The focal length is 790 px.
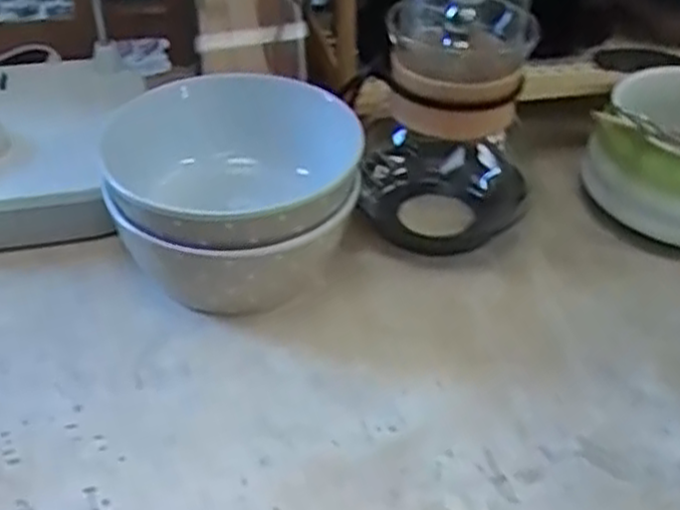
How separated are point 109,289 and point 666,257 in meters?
0.33

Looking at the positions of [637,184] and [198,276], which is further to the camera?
[637,184]

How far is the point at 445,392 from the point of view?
401 millimetres

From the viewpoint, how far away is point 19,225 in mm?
458

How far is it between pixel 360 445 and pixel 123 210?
0.539ft

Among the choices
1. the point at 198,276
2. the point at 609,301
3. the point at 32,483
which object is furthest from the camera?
the point at 609,301

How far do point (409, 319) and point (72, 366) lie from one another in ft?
0.59

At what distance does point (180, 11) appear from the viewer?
1.877 ft

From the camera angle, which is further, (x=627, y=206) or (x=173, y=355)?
(x=627, y=206)

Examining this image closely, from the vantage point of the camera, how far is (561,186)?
54.1 centimetres

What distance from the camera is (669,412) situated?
1.297 feet

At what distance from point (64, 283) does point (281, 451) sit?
0.592 ft

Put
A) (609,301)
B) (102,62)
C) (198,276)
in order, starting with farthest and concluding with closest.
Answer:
(102,62) > (609,301) > (198,276)

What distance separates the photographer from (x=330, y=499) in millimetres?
349

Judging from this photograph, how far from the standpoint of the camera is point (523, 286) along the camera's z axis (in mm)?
468

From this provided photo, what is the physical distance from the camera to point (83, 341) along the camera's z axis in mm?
414

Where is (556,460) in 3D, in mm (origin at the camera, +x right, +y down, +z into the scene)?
(99, 94, 370)

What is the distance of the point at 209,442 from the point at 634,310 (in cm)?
24.3

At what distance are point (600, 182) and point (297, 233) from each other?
21.2 centimetres

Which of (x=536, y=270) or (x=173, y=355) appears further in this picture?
(x=536, y=270)

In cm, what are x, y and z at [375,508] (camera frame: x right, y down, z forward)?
(1.5, 11.0, 34.6)

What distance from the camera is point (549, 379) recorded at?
0.41 metres

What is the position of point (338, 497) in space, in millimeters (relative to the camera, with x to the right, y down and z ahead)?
(-1, 107, 349)
